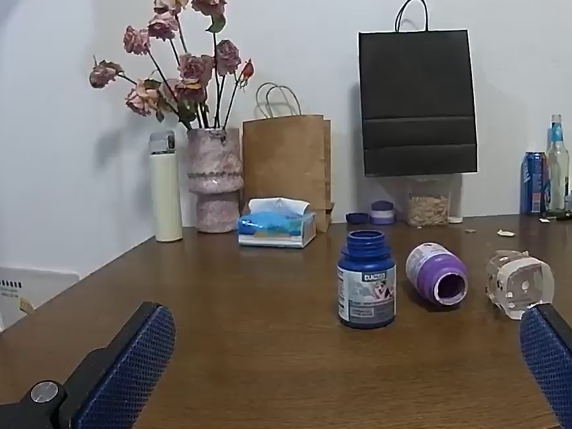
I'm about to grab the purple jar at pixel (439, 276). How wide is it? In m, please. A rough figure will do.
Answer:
roughly 0.06 meters
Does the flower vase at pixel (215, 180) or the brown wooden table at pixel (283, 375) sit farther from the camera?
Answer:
the flower vase
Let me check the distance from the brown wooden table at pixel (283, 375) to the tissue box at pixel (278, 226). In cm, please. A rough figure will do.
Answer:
roughly 45 centimeters
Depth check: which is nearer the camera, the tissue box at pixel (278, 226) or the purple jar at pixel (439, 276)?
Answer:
the purple jar
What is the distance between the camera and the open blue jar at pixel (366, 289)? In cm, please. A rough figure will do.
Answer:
roughly 41 centimeters
